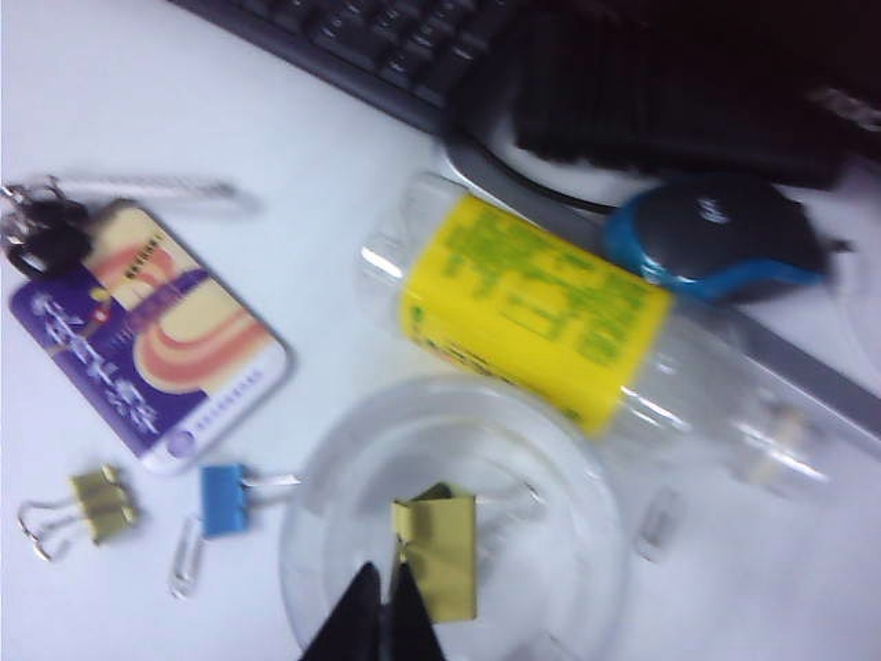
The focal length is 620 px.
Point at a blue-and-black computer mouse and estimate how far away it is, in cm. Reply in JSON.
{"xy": [716, 234], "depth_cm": 24.0}
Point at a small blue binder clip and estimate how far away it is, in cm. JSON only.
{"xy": [223, 499], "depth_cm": 23.5}
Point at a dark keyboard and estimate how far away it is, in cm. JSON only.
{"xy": [372, 42], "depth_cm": 29.5}
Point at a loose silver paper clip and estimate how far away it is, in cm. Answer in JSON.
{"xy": [185, 557], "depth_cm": 23.4}
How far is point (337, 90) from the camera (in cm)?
31.8
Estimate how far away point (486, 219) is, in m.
0.225
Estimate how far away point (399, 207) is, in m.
0.235
